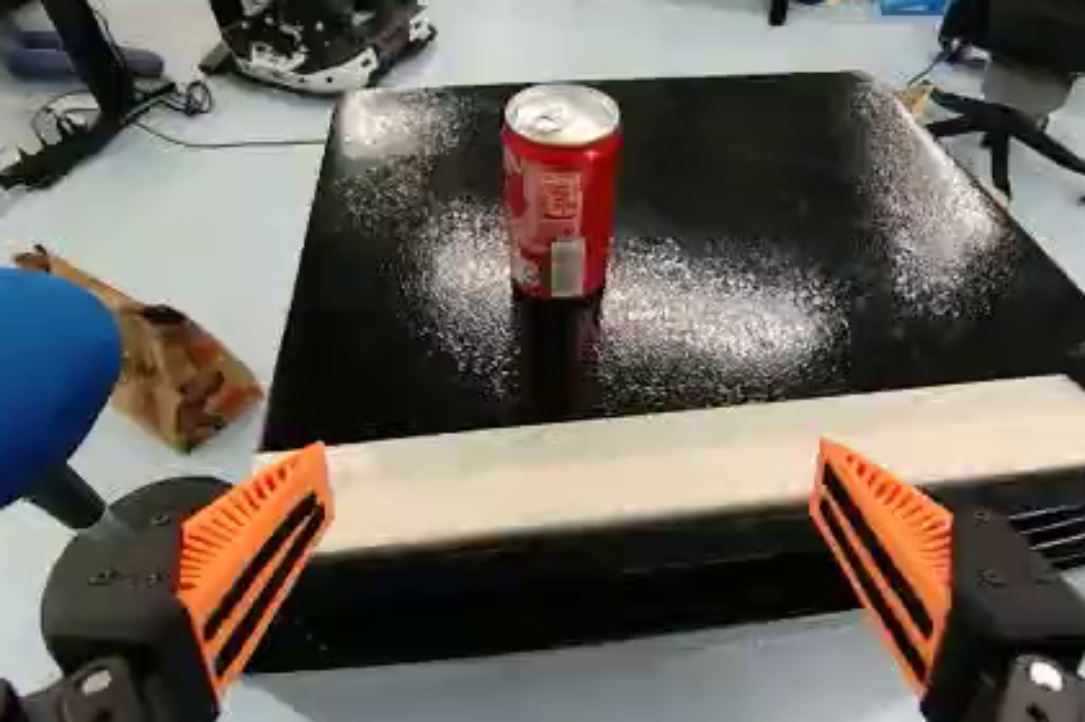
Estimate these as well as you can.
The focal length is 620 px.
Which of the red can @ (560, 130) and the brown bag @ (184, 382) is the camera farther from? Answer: The brown bag is further.
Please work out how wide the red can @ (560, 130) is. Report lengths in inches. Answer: About 2.1in across.
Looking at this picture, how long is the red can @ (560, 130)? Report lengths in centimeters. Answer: That's around 11.0cm.
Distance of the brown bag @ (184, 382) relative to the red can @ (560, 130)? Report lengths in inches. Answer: My estimate is 40.4in.
